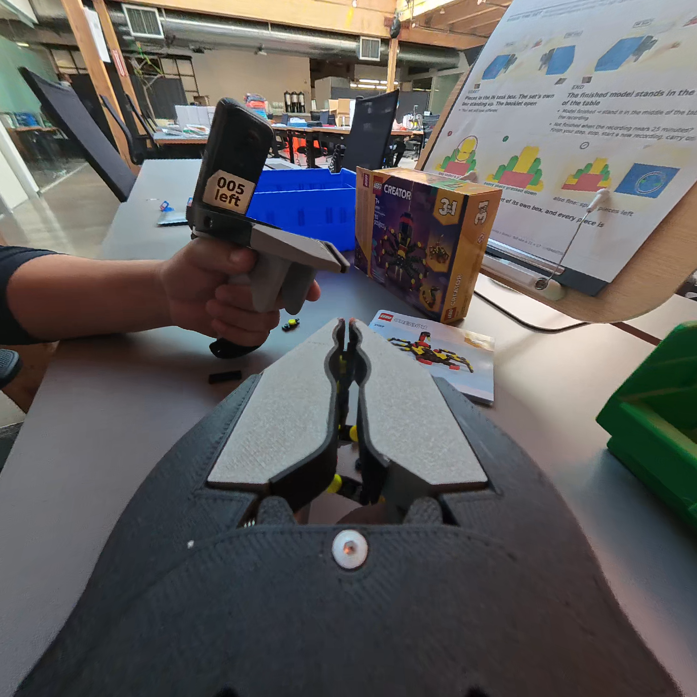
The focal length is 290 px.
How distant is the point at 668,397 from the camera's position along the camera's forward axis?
200mm

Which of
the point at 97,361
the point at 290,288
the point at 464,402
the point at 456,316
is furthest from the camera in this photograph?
the point at 456,316

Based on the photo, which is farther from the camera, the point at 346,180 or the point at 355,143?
the point at 355,143

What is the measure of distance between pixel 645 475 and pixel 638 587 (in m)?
0.070

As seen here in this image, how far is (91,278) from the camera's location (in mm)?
277

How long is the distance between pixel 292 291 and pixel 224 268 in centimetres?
5.2

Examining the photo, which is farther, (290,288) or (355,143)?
(355,143)

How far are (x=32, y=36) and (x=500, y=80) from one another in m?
8.038

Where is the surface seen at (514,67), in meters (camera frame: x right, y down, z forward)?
(0.191, -0.323, 0.336)

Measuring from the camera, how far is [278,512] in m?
0.058

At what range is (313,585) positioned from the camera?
45mm

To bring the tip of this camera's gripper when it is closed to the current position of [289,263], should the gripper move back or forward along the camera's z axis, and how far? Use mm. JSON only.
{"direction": "forward", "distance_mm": 39}

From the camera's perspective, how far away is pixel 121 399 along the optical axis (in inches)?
9.64

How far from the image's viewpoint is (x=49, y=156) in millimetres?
4605

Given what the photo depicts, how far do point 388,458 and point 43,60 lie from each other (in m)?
8.286

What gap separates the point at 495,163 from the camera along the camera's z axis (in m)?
0.341

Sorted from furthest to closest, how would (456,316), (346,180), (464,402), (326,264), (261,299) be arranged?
(346,180) → (456,316) → (261,299) → (326,264) → (464,402)

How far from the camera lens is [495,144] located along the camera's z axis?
0.343 metres

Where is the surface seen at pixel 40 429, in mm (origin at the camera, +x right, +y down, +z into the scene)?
(-231, 61, 219)

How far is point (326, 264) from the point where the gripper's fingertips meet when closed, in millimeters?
45

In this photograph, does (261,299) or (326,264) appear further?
(261,299)

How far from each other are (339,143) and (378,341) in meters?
4.373

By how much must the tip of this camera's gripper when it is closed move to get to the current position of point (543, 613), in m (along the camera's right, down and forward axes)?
(0.029, 0.053, -0.110)

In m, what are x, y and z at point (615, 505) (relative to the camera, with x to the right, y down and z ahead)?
(0.170, 0.100, 0.186)

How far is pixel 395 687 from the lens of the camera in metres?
0.037

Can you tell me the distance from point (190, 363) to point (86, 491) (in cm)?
12.4

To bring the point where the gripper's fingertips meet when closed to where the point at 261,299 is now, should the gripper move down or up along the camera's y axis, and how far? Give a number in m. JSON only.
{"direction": "up", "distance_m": 0.021}
